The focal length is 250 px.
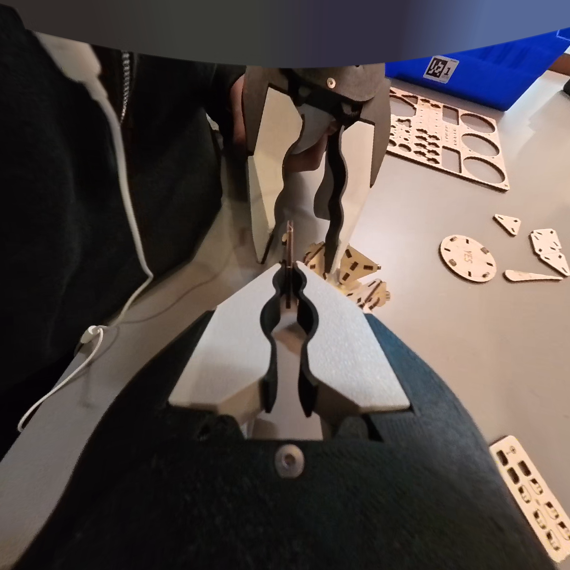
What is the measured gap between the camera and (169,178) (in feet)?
0.596

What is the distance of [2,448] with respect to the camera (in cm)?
13.3

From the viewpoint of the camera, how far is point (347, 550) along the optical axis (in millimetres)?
39

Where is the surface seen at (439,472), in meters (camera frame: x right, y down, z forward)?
(0.032, 0.038, 0.051)

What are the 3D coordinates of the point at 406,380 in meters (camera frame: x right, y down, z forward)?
(0.034, 0.026, 0.069)

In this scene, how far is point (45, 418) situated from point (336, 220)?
0.201m

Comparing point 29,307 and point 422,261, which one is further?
point 422,261

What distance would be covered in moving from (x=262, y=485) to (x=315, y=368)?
3.2cm

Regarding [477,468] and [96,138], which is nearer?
[477,468]

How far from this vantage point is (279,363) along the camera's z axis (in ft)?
0.543

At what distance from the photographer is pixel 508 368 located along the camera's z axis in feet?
0.602

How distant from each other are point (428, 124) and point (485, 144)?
0.279 ft

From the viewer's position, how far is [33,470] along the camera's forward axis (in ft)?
0.412

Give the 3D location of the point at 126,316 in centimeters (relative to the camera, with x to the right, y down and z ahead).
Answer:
(-10.4, 2.1, 16.9)

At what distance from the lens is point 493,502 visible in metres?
0.047

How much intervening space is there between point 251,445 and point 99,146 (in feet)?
0.530

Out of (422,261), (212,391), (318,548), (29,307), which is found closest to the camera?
(318,548)

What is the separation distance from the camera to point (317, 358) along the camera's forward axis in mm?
76

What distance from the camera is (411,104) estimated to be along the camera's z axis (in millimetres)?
377

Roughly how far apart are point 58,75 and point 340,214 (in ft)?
0.484

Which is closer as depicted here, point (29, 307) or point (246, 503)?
point (246, 503)

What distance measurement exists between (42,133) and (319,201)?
165mm

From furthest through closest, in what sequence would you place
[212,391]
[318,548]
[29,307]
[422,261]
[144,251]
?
[422,261] → [144,251] → [29,307] → [212,391] → [318,548]
